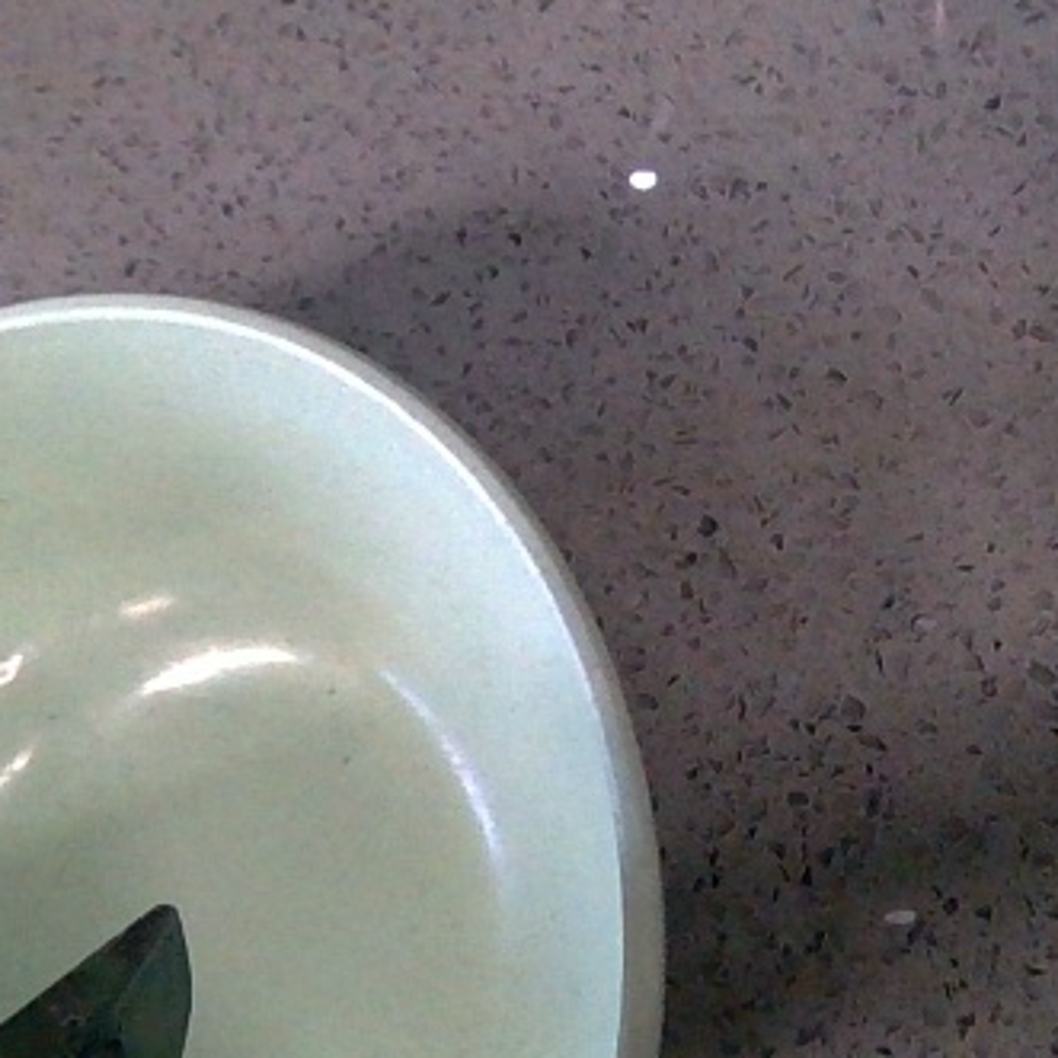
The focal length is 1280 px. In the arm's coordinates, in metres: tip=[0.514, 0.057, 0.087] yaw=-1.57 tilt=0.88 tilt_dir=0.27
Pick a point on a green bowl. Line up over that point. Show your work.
Green bowl: pixel (107, 608)
Spot straight below the gripper: (679, 943)
Error right in the picture ≈ -0.076 m
Error up in the picture ≈ 0.044 m
Picture right, in the arm's axes = (cos(yaw), sin(yaw)) = (cos(-1.57), sin(-1.57)) = (0.001, -1.000)
Picture up, in the arm's axes = (-sin(yaw), cos(yaw)) = (1.000, 0.001)
Move = error right · picture right + error up · picture up = -0.076 · (0.001, -1.000) + 0.044 · (1.000, 0.001) = (0.044, 0.076) m
New position = tip + move = (0.514, 0.057) + (0.044, 0.076) = (0.558, 0.133) m
Length of the move = √(0.044² + 0.076²) = 0.088 m
Lined up already (within 0.02 m)? 0.088 ≥ 0.02, so no
